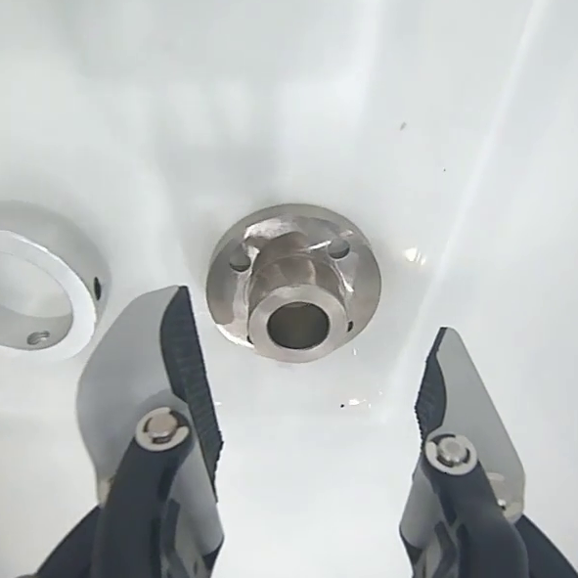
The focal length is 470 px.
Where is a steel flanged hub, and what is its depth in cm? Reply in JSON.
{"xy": [283, 289], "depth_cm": 13.1}
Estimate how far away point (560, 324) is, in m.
0.184
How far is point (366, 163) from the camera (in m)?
0.134
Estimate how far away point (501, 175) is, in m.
0.141
